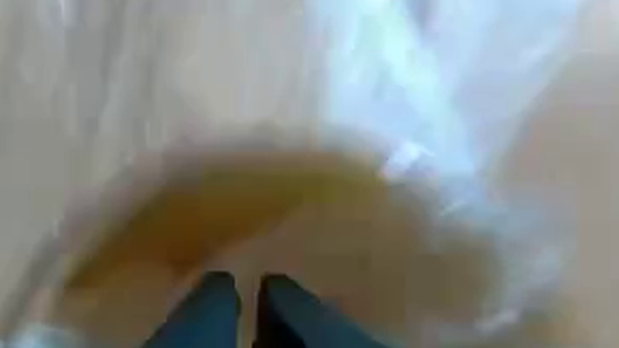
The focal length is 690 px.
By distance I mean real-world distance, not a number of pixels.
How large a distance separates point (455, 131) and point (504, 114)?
18mm

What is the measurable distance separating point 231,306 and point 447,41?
16.8cm

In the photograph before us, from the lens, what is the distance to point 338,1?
23.0 centimetres

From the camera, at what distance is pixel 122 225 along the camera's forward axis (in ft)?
0.638

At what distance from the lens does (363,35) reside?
0.754 ft

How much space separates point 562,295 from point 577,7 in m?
0.098

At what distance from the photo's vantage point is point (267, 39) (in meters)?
0.221

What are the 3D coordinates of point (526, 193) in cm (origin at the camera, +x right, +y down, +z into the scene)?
(6.8, 0.6, 23.4)

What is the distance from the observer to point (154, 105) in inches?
8.15

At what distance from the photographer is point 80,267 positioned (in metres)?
0.189

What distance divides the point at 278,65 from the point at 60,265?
0.091 m

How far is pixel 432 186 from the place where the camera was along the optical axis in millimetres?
225

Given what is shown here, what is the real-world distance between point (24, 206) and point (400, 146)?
11.7cm

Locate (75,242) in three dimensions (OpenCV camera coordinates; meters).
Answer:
(-0.067, 0.020, 0.192)

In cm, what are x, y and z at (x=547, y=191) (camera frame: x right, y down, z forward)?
(7.5, 0.6, 23.6)

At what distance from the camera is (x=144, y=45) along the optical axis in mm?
210

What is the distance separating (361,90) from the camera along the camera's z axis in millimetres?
226

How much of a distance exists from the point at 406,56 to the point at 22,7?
122 millimetres
